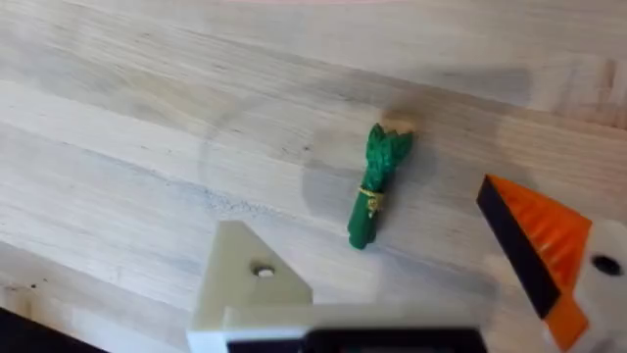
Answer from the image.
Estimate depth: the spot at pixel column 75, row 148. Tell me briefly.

Somewhere near 375 millimetres.

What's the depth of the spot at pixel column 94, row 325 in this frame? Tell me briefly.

397 millimetres or so.

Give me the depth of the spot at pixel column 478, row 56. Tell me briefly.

Depth: 281 millimetres.

